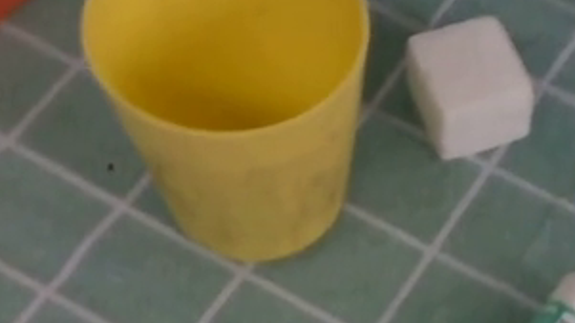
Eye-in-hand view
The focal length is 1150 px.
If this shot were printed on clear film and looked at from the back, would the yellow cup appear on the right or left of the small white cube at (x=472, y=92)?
right
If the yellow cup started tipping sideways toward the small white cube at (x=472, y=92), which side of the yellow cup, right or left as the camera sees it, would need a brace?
right
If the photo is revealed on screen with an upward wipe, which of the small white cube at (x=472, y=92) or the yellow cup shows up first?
the small white cube
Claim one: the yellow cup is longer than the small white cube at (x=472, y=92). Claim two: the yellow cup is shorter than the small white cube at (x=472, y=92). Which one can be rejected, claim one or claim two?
claim two
